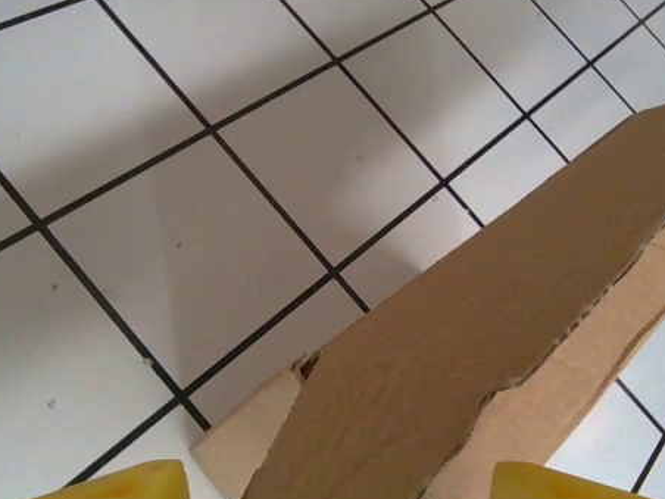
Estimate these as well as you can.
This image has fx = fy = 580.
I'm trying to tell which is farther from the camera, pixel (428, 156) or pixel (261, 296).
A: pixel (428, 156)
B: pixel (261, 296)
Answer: A
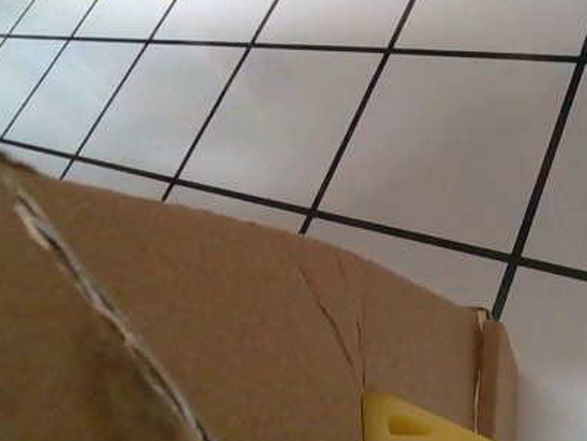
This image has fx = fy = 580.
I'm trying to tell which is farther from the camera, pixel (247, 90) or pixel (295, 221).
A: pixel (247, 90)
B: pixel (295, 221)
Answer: A
